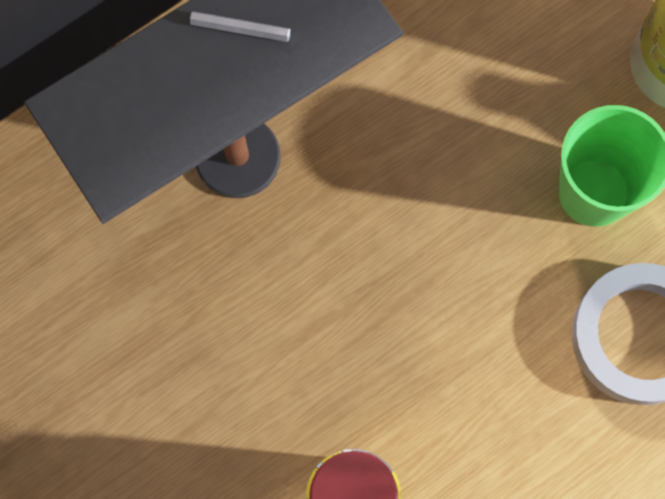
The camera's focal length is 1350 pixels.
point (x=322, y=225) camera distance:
1.088 metres.
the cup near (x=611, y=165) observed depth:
1.092 metres.
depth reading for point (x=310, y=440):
1.048 metres.
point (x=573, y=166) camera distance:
1.088 metres.
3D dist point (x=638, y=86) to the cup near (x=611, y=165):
0.074 metres.
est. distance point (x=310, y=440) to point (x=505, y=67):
0.347 metres.
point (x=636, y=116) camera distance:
1.011 metres.
